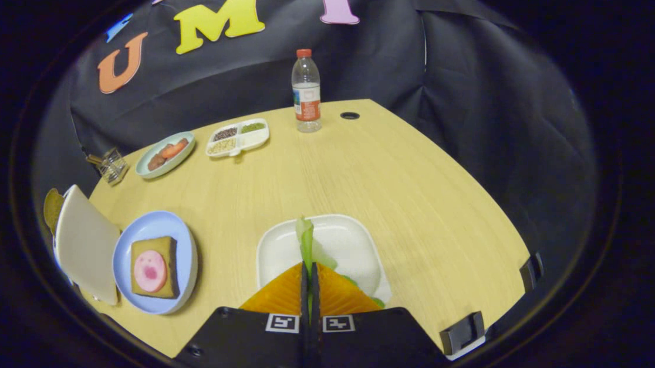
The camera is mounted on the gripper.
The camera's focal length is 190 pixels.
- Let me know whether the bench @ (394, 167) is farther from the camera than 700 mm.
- No
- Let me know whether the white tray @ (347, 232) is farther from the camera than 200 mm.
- Yes
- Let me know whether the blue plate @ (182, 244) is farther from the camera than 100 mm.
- Yes
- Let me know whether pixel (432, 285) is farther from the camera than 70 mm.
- Yes
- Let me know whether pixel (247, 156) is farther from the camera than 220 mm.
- Yes
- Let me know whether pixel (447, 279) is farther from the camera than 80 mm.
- Yes
